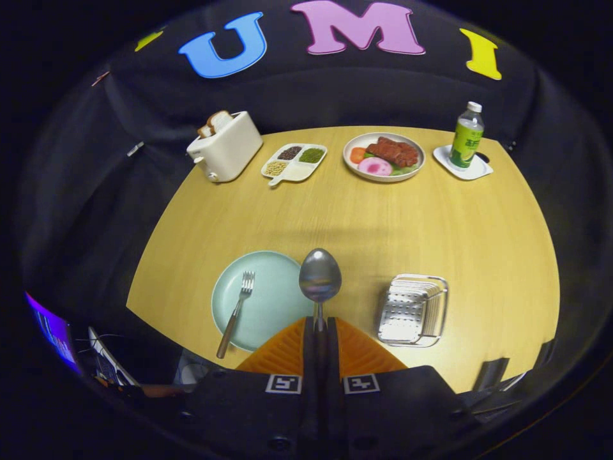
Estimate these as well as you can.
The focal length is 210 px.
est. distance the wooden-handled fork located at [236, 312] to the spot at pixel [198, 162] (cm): 45.1
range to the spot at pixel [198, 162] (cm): 50.1
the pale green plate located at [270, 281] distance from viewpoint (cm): 36.4
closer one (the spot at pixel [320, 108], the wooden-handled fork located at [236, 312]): wooden-handled fork located at [236, 312]
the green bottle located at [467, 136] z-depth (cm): 28.9
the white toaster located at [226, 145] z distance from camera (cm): 50.7
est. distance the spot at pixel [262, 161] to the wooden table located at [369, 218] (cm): 40.8
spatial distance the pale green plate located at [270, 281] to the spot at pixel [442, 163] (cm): 49.3
